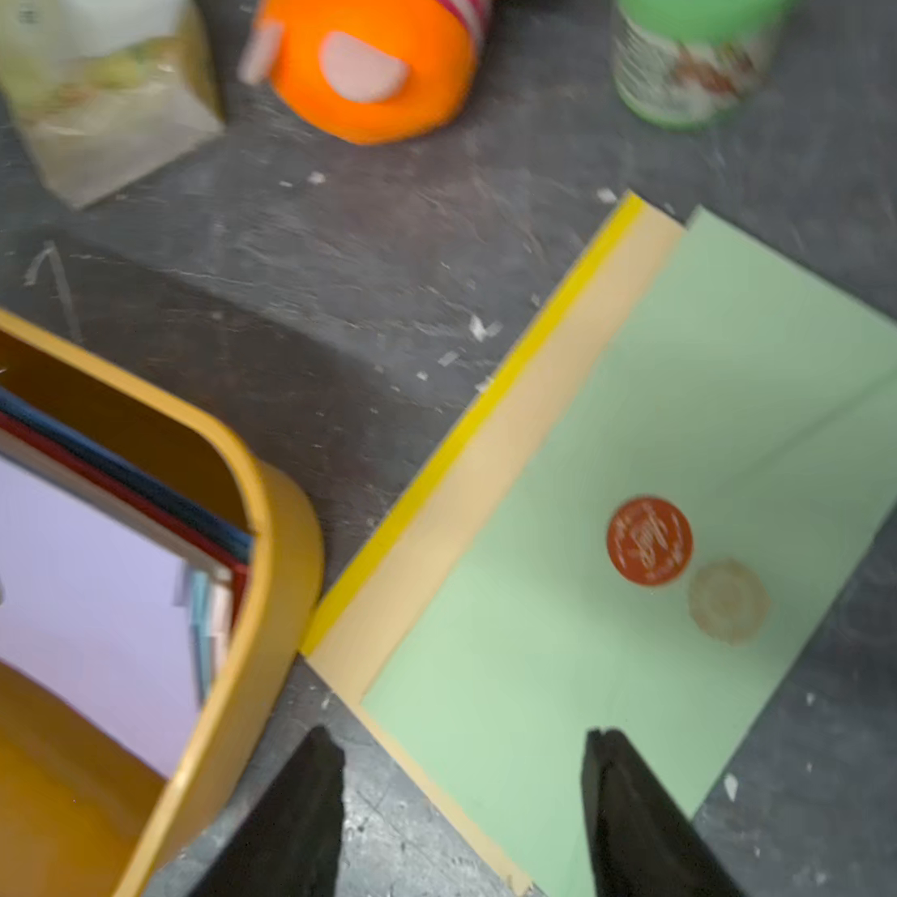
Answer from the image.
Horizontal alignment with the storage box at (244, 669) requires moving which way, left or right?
left

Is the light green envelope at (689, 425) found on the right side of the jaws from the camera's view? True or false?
true

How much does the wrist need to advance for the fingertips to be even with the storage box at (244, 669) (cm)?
about 5.2 centimeters

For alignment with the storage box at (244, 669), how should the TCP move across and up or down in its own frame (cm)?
left by 6.8 centimeters / down by 4.0 centimeters

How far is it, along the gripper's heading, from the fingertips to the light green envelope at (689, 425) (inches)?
about 4.9 inches

